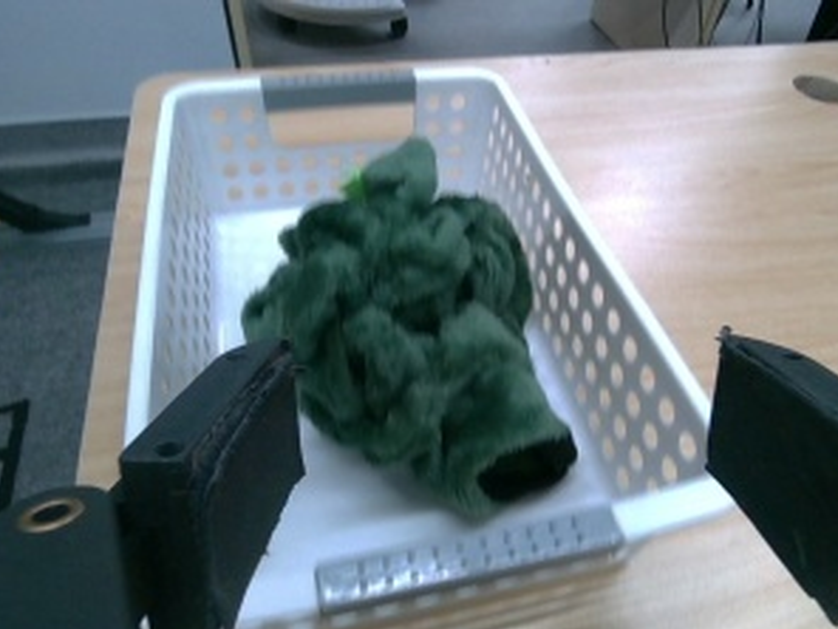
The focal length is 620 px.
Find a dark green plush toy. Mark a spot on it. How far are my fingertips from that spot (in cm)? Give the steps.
Where the fingertips would meet: pixel (494, 381), depth ≈ 11.4 cm
Dark green plush toy: pixel (397, 293), depth ≈ 20.7 cm
Forward = object depth - fingertip depth = 20.7 - 11.4 = 9.3 cm
Right of the fingertips ≈ -2.5 cm
Down from the fingertips ≈ -2.3 cm
Distance = sqrt(forward^2 + right^2 + down^2) = sqrt(9.3^2 + (-2.5)^2 + (-2.3)^2) = 9.9 cm
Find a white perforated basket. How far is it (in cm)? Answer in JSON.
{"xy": [239, 177], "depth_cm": 33.6}
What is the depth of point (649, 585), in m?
0.231
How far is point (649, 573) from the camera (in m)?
0.233
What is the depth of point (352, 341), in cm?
20.3
